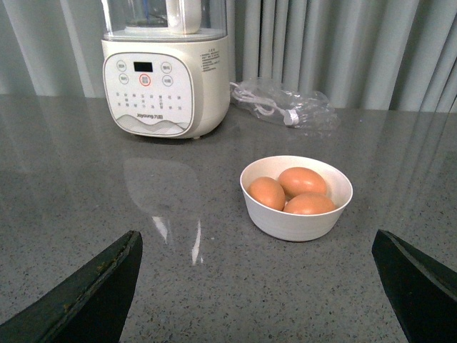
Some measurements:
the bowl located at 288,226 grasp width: 11 cm
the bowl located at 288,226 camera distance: 27 cm
